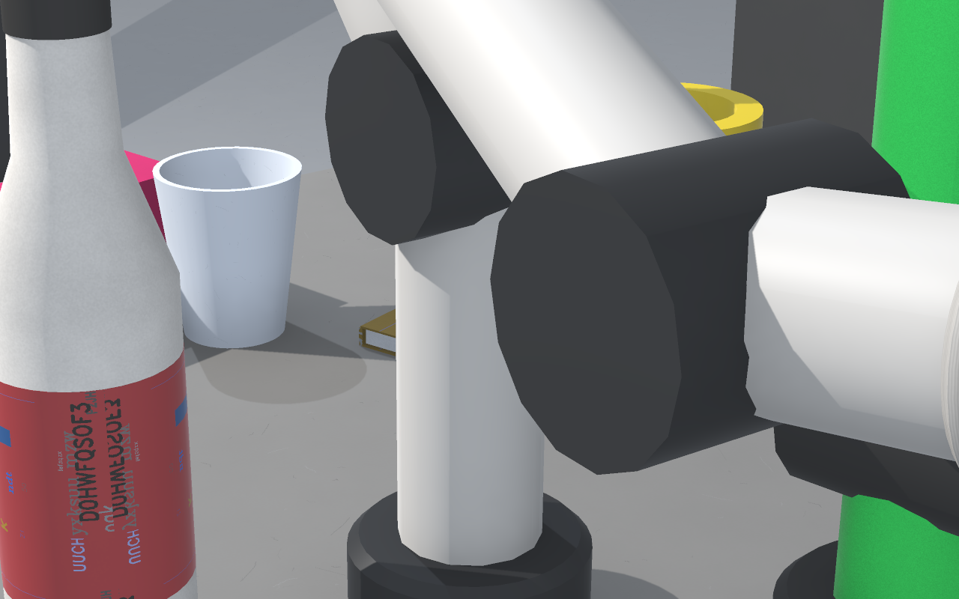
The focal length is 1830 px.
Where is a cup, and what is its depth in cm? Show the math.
Pixel: (231, 239)
Opposite edges: (227, 147), (227, 347)
Apparent size = 347 − 147 = 200 px
Real size ≈ 9.7 cm
Distance from the camera = focal length × real size / apparent size = 1830 × 9.7 / 200 = 88.8 cm
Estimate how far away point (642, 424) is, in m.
0.358
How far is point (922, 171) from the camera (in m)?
0.504
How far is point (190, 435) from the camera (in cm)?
75.9
